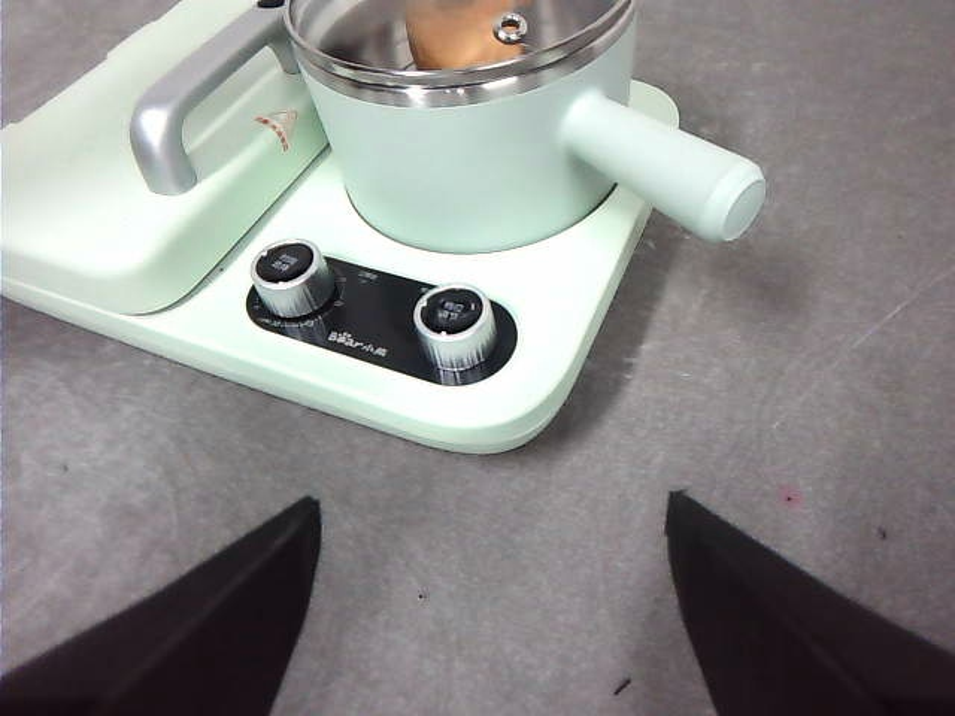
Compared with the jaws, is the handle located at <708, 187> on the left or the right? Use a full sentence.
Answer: Measured against the claw, the handle located at <708, 187> lies right.
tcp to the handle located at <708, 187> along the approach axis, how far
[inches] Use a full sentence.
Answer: Along the gripper's pointing direction, the handle located at <708, 187> lies ahead of the fingertips by 5.6 in.
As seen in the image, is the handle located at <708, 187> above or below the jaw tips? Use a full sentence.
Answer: The handle located at <708, 187> appears above the jaw tips in the image.
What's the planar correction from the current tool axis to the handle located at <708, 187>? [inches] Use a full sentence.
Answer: The alignment correction needed for the handle located at <708, 187> in the gripper's own frame is 3.1 in right and 1.6 in up.
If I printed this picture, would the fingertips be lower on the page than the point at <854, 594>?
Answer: No.
